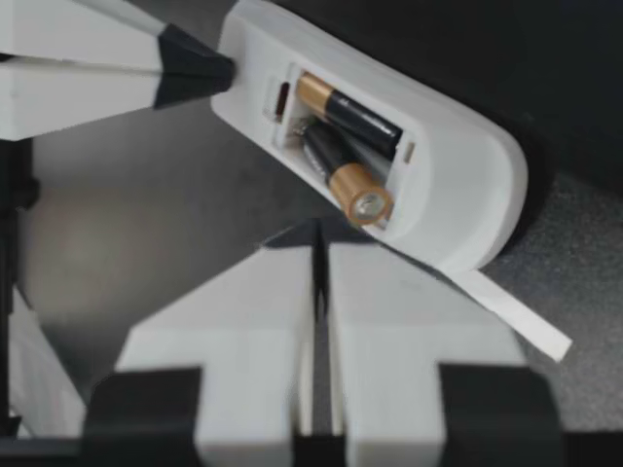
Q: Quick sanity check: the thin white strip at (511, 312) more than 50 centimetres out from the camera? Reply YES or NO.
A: NO
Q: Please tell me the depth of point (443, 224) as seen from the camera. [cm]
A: That's 18.1 centimetres.
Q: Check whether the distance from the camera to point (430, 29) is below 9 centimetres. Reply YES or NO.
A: NO
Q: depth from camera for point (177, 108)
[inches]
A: Approximately 12.9 inches.
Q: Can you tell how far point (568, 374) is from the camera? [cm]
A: Approximately 17.8 centimetres.
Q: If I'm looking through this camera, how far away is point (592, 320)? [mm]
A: About 170 millimetres.
